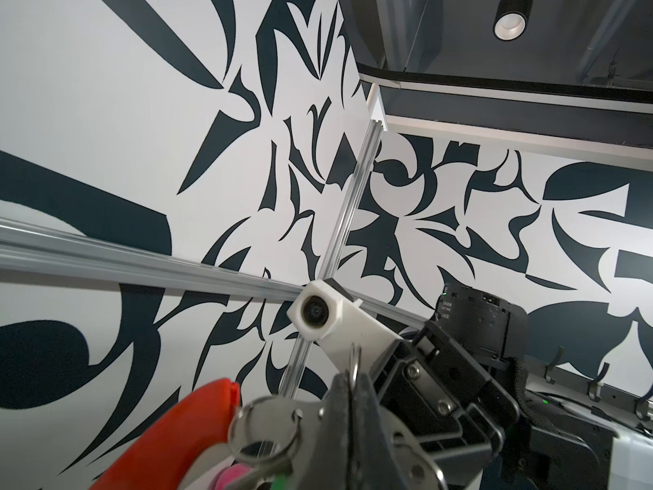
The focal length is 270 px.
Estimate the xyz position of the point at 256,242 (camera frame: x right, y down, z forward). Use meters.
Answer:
(-0.122, -0.005, 0.503)

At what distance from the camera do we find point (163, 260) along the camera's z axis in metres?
0.325

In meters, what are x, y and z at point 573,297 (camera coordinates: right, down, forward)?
(0.558, 0.112, 0.577)

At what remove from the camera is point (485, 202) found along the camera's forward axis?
68.4cm

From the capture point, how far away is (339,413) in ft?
0.244

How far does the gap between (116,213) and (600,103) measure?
2.530 metres

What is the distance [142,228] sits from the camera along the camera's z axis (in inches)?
12.80

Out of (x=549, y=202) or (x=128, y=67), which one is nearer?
(x=128, y=67)

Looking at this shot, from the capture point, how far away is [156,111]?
30.1 centimetres

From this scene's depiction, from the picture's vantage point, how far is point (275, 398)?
108 mm

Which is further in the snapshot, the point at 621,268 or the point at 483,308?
the point at 621,268

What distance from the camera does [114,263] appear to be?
0.286m

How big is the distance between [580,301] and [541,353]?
13.9 cm

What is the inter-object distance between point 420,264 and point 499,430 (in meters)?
0.603

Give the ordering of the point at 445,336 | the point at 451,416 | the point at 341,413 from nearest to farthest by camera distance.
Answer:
the point at 341,413 < the point at 451,416 < the point at 445,336

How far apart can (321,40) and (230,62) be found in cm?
22.9

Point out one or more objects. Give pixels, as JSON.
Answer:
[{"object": "red-orange grip", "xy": [184, 433]}]

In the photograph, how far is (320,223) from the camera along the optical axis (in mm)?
699
